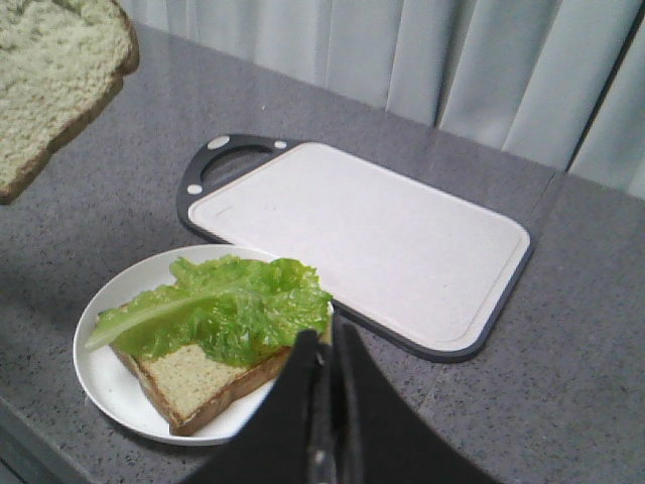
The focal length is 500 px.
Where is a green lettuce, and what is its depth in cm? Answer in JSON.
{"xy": [243, 308], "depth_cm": 33.4}
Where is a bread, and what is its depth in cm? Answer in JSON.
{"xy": [188, 387], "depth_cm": 31.5}
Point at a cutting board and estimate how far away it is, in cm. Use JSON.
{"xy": [424, 264], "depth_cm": 47.3}
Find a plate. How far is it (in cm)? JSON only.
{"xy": [108, 383], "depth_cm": 33.2}
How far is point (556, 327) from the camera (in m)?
0.432
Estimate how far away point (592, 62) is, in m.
0.608
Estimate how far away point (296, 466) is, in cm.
6.4
